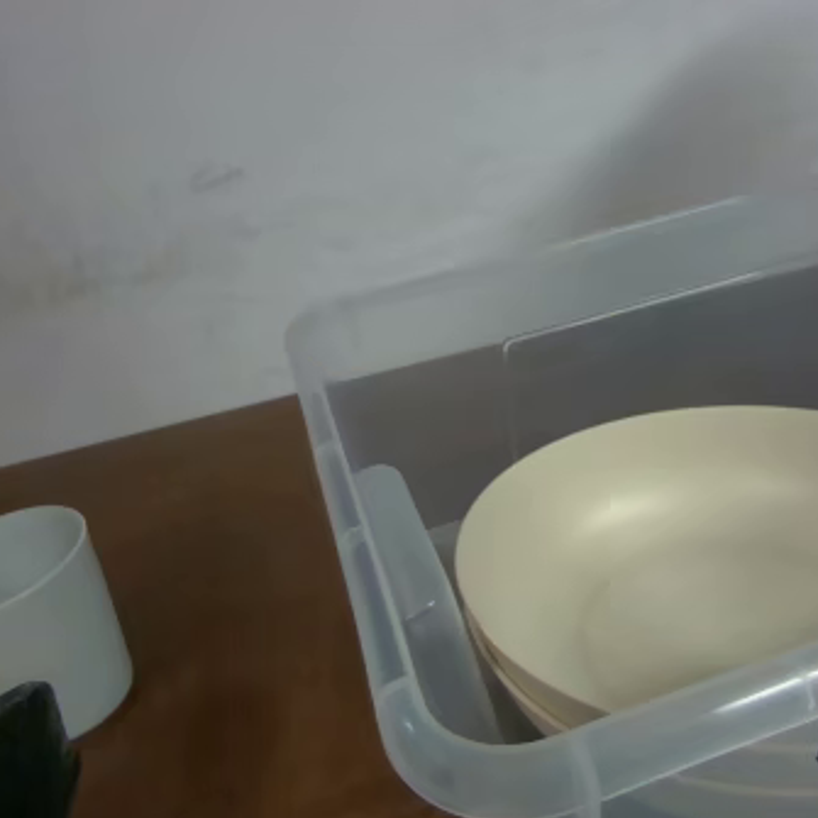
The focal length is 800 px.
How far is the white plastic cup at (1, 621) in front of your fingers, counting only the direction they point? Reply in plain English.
Depth-wise, along the approach, the white plastic cup at (1, 621) lies in front of the fingers by 16.4 centimetres.
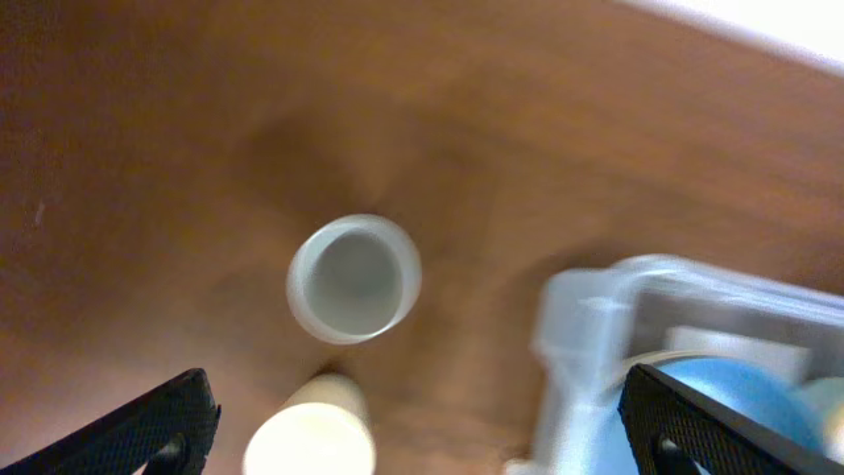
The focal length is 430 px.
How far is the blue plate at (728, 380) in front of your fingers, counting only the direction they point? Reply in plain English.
Depth-wise, along the approach, the blue plate lies in front of the fingers by 17.5 centimetres.
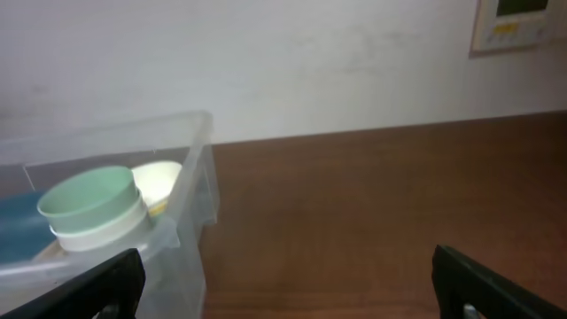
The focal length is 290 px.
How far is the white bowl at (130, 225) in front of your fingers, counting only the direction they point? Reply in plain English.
Depth-wise, along the approach, the white bowl at (130, 225) lies in front of the fingers by 13.6 centimetres.
